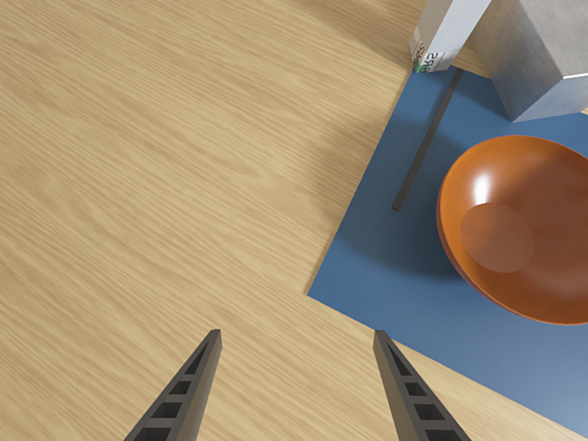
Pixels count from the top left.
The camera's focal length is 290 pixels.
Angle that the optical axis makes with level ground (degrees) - 72°
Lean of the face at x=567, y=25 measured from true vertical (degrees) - 90°
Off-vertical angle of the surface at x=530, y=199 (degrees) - 54°
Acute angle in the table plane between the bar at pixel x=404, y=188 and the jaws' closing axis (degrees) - 62°
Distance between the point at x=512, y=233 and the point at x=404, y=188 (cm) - 13 cm
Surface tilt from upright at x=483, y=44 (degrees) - 0°
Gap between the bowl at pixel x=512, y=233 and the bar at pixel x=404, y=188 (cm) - 4 cm
